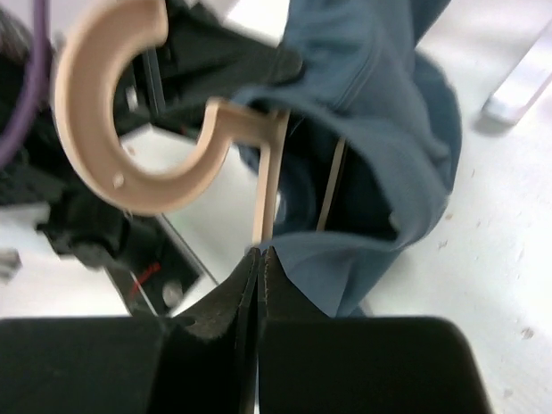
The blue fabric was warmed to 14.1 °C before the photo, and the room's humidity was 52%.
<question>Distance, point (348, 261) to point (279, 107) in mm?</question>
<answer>109 millimetres.</answer>
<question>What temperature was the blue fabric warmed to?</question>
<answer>The blue fabric was warmed to 14.1 °C.</answer>
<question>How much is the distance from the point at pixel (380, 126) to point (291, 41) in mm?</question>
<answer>67 millimetres.</answer>
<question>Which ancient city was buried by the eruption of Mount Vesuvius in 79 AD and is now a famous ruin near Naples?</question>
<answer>Pompeii</answer>
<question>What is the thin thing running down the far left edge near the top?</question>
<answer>A purple cord or cable</answer>
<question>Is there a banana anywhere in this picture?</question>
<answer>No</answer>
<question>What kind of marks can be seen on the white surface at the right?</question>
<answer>Small dark specks and scuffs</answer>
